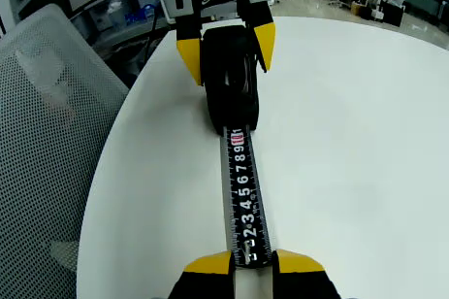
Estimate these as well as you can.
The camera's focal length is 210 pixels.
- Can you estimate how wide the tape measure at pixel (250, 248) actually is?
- Close to 2.5 centimetres.
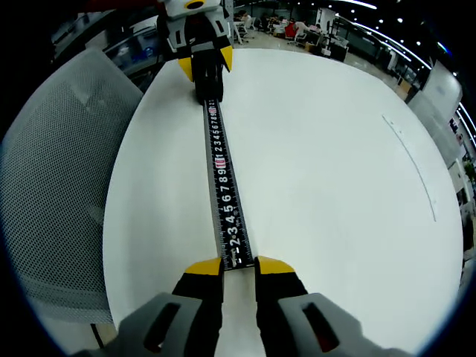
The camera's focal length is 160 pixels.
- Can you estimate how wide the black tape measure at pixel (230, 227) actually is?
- Close to 2.6 centimetres.
